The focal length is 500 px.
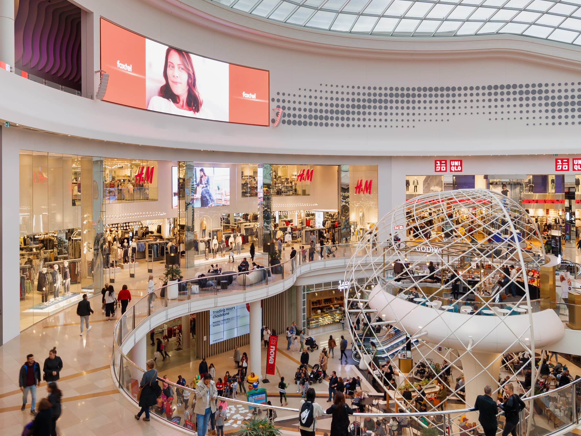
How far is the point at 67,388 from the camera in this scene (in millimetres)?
11457

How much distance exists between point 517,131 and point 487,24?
23.1 ft

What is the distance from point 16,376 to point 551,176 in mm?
32722

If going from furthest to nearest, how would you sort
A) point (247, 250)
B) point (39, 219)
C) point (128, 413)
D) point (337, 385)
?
point (247, 250)
point (39, 219)
point (337, 385)
point (128, 413)

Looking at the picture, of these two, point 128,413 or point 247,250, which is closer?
point 128,413

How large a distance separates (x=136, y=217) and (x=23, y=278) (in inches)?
327

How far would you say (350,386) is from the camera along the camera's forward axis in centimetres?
1493

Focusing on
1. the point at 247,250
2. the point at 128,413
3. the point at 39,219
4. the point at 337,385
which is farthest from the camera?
the point at 247,250

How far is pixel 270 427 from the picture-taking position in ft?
23.7

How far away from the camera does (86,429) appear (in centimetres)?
960

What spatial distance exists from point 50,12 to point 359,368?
19771 millimetres

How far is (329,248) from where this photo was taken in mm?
26129

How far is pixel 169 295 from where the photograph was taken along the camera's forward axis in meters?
17.0

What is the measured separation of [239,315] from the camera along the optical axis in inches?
945

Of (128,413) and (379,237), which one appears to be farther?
(379,237)

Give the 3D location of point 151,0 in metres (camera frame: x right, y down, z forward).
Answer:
(-6.24, -9.77, 22.09)

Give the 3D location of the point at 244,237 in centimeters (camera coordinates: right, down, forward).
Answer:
(-263, 105, 2898)

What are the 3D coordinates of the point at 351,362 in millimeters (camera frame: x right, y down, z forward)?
(2351, 5412, 19273)

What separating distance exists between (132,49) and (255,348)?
45.8 ft

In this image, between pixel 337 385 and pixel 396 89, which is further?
pixel 396 89

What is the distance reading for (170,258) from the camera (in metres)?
21.7

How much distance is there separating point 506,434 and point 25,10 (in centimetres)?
2170

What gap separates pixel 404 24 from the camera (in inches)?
1197
